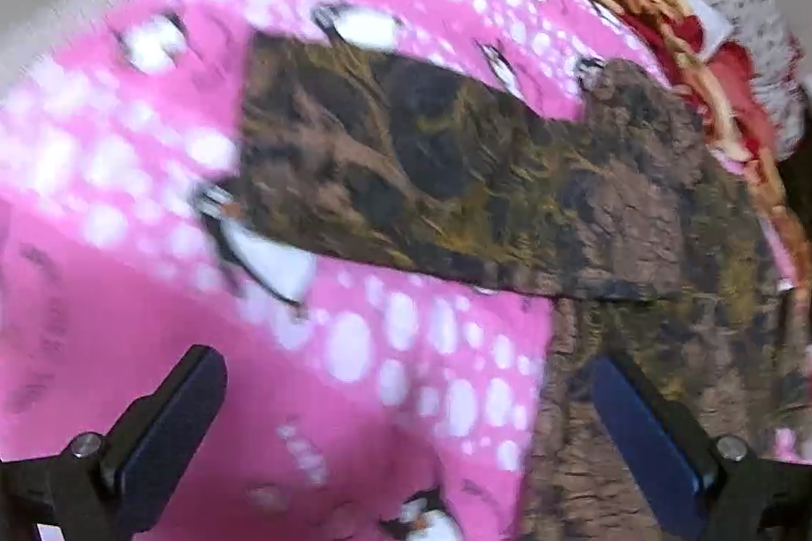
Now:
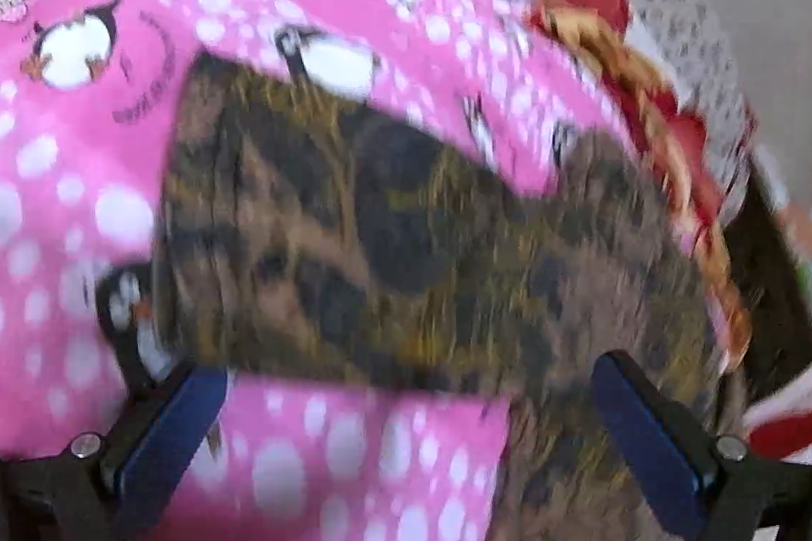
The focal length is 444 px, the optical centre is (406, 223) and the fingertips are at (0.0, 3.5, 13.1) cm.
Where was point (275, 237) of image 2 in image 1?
[327, 153]
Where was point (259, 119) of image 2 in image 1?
[307, 74]
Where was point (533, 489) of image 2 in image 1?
[576, 385]
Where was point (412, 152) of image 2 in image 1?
[437, 89]
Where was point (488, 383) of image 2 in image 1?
[523, 277]
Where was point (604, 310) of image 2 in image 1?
[638, 223]
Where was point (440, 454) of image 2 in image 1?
[484, 336]
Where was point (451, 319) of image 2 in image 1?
[483, 221]
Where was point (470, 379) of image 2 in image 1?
[506, 271]
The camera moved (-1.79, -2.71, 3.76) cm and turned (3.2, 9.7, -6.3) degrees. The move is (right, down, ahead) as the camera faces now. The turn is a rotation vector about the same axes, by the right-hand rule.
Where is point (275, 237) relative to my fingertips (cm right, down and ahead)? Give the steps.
In image 1: (327, 153)
Lens distortion: small
With the camera's turn undone = (327, 153) rotated by (-3.2, -9.7, 6.3) degrees = (255, 163)
Disparity in y = 163 - 237 = -74 px
Pixels from centre = 163 - 223 = -60 px
Depth = (focal length × move down - pixels from centre × move ahead) / disparity = (444 × (-2.71) - (-60) × 3.76) / (-74) = (-1203.24 - (-225.6)) / (-74) = -977.64 / (-74) = 13.2 cm
Right of the camera = (x - centre x) × depth / focal length = (275 - 406) × 13.2 / 444 = -3.9 cm
Down from the camera = (y - centre y) × depth / focal length = (237 - 223) × 13.2 / 444 = 0.4 cm
Offset = (right, down, depth) - fingertips = (-3.9, 0.4, 13.2) - (0.0, 3.5, 13.1) = (-3.9, -3.1, 0.1) cm
Between the fingers? no
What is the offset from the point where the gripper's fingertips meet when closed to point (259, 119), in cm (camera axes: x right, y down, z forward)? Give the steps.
In image 1: (307, 74)
Lens distortion: too large to triangulate
Depth ≈ 13.8 cm
Right of the camera ≈ -4.9 cm
Down from the camera ≈ -3.4 cm
Offset = (right, down, depth) - fingertips = (-4.9, -3.4, 13.8) - (0.0, 3.5, 13.1) = (-4.9, -6.9, 0.7) cm
Between the fingers? no
